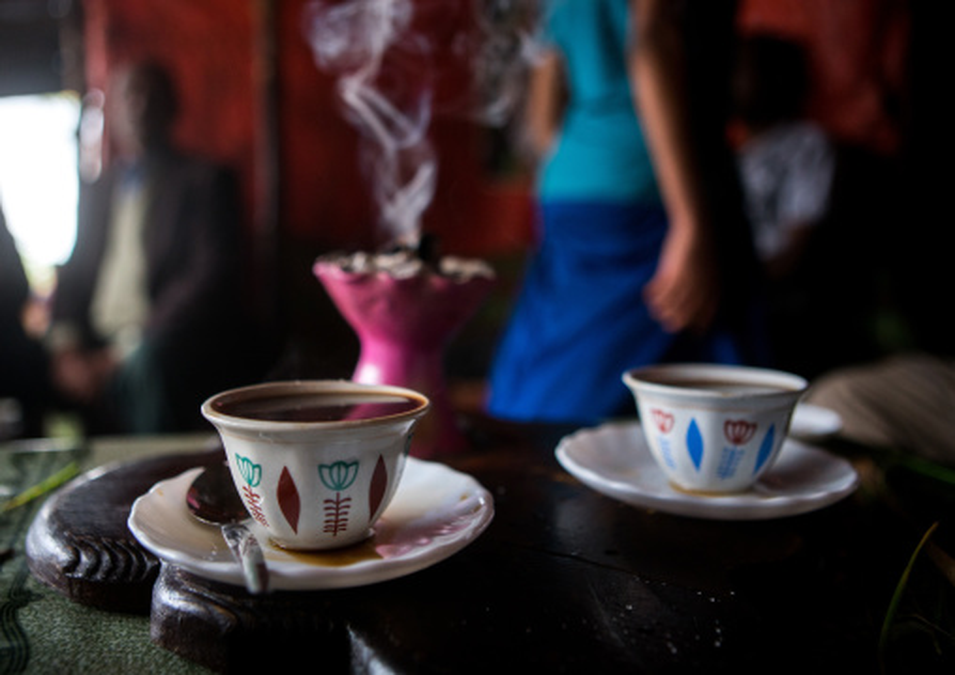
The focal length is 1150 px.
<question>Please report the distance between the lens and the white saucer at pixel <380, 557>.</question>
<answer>35.9 cm</answer>
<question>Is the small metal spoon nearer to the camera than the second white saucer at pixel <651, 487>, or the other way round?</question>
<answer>The small metal spoon</answer>
